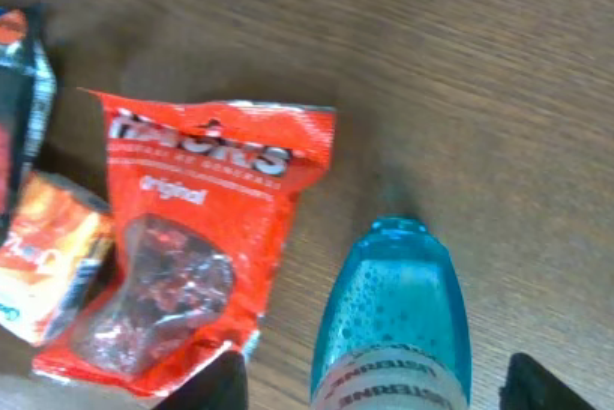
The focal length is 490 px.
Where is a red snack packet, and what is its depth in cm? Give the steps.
Position in the image: (215, 162)
Edges: (149, 395), (219, 103)
Apparent size = √((219 − 149)² + (395 − 103)²) = 300 px
Actual size ≈ 13.9 cm
Distance = focal length × actual size / apparent size = 490 × 13.9 / 300 = 22.7 cm
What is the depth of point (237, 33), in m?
0.26
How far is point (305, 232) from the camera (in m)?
0.25
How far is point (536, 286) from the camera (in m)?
0.24
